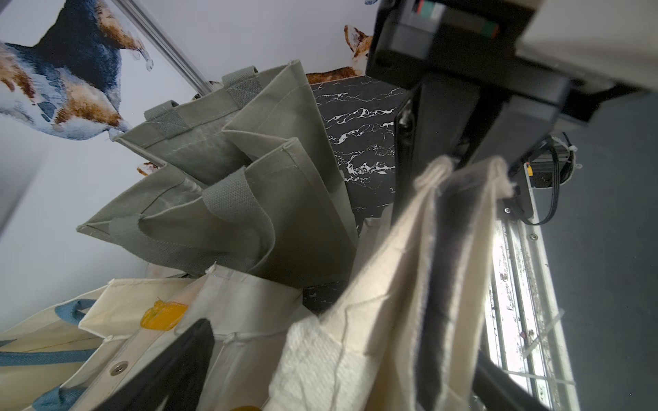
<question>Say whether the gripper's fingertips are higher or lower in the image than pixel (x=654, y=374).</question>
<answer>The gripper's fingertips are higher in the image.</answer>
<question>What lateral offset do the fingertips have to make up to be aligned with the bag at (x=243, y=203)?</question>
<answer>About 6.8 cm to the left.</answer>
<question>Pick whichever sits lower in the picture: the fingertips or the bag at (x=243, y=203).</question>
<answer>The fingertips are lower in the picture.</answer>
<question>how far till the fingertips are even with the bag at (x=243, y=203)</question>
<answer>11.4 cm.</answer>
